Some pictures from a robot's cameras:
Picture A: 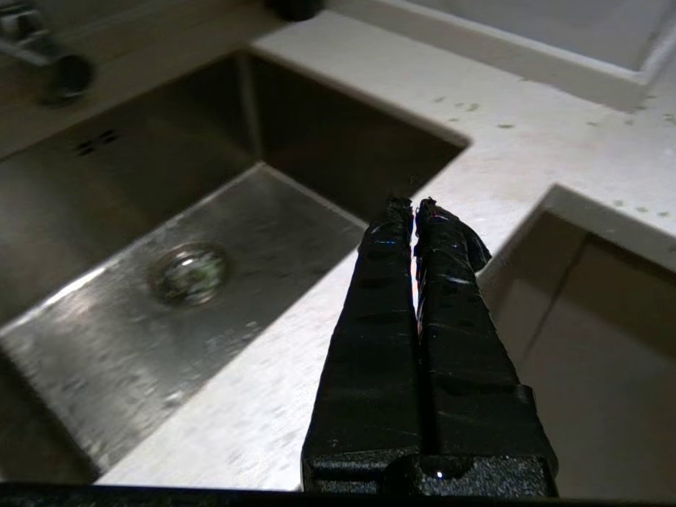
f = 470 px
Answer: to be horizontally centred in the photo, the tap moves right.
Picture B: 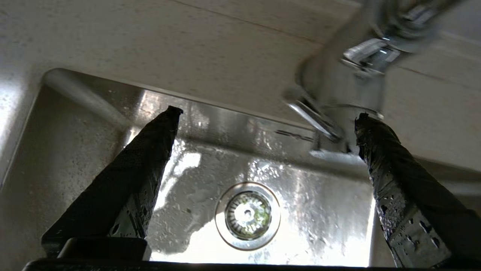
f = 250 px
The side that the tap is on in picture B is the right.
